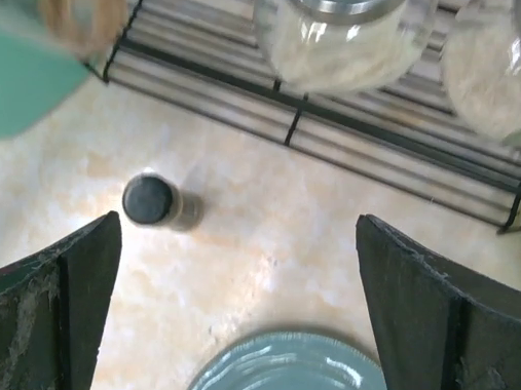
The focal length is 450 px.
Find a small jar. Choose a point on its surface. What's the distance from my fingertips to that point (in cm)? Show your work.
Where the fingertips would meet: at (238, 223), depth ≈ 14.9 cm
Small jar: at (344, 4), depth ≈ 20.4 cm
Ahead = object depth − fingertip depth = 20.4 − 14.9 = 5.5 cm
Right of the fingertips ≈ 4.7 cm
Down from the fingertips ≈ -9.3 cm
Straight-line distance = √(ahead² + right² + down²) = √(5.5² + 4.7² + (-9.3)²) = 11.8 cm
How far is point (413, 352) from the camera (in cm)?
9.9
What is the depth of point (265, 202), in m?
0.438
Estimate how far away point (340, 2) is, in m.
0.204
